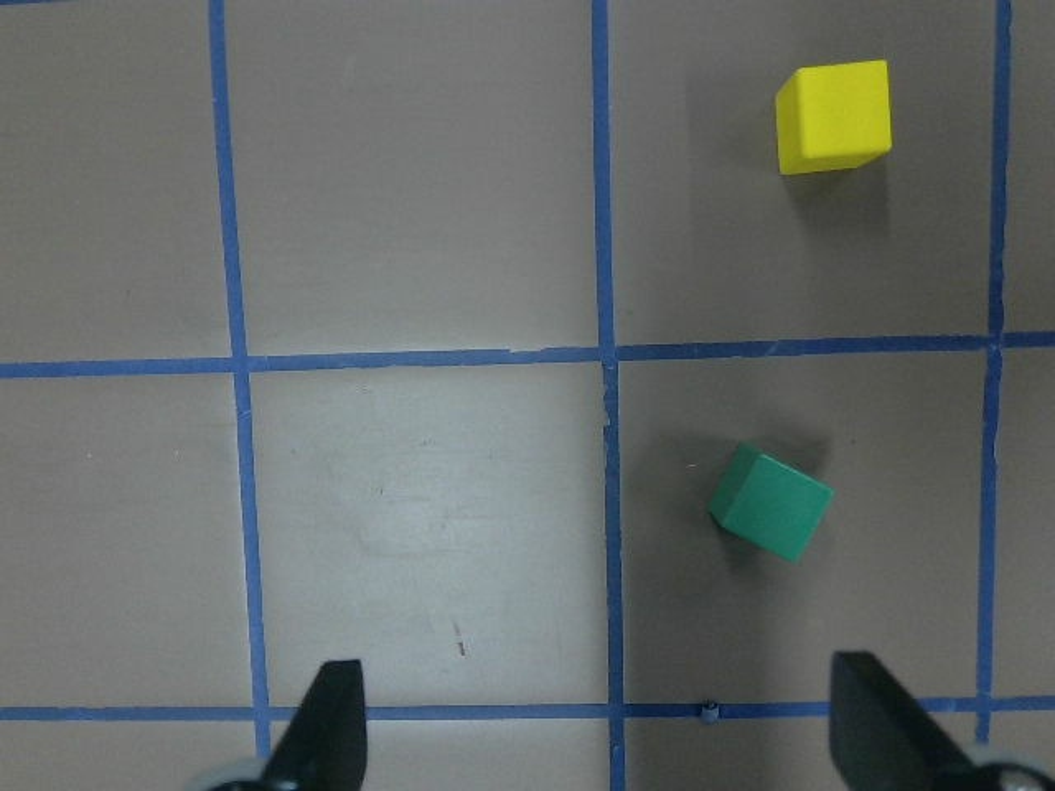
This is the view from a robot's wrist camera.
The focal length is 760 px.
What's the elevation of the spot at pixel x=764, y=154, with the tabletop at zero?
0.0 centimeters.
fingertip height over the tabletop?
33.7 centimeters.
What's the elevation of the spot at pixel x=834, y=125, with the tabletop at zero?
5.0 centimeters.
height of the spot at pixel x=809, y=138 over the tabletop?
5.0 centimeters.
